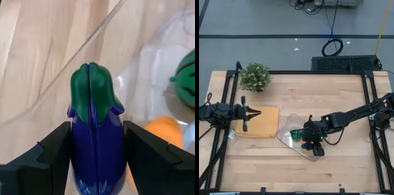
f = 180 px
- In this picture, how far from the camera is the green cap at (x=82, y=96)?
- 8.3 cm
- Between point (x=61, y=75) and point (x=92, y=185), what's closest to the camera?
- point (x=92, y=185)
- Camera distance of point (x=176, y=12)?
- 20.2 cm
